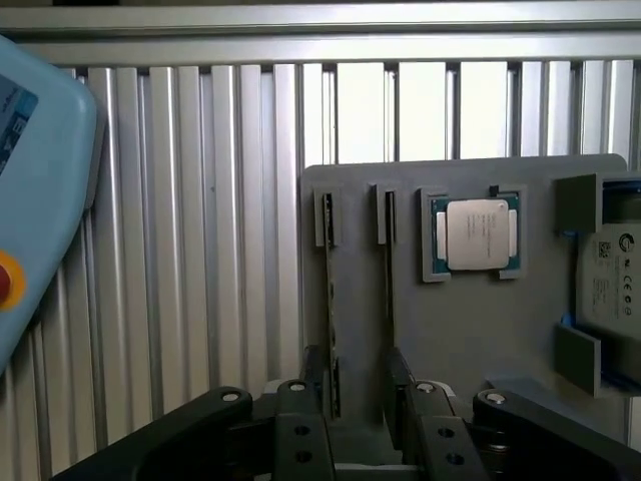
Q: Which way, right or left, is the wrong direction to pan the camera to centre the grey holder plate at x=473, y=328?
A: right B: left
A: B: left
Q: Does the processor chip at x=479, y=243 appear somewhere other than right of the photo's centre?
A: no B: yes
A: A: no
